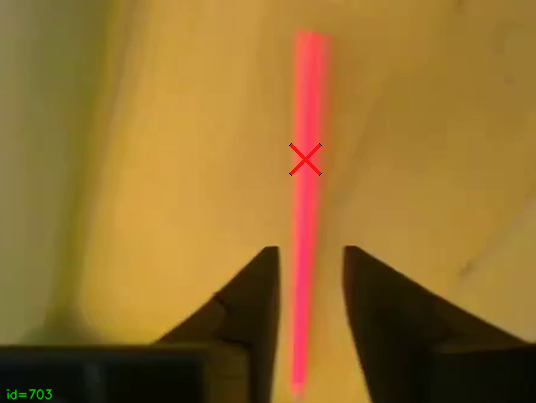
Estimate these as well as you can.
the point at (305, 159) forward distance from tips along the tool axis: 0.06 m
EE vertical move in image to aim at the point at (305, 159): Up
